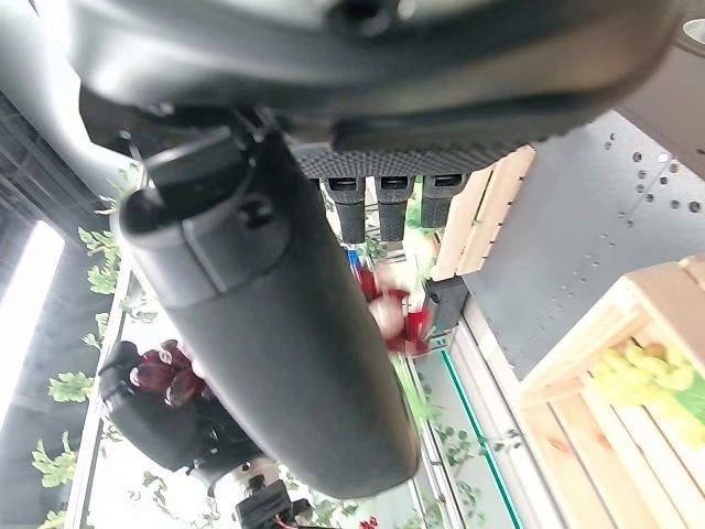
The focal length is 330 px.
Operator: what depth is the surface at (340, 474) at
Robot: 0.073 m.
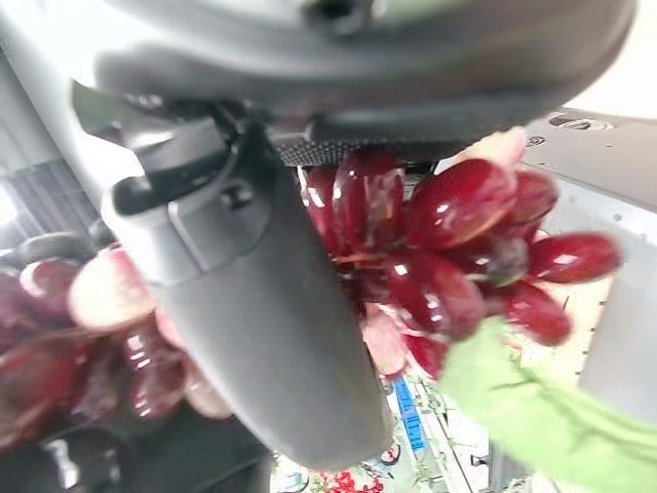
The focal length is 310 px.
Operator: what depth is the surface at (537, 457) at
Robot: 0.121 m.
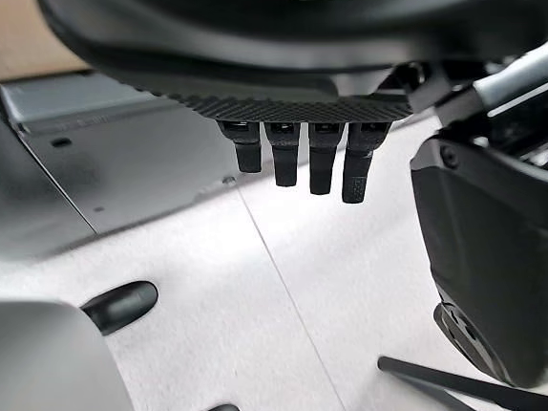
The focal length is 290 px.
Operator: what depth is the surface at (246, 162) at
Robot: 0.153 m.
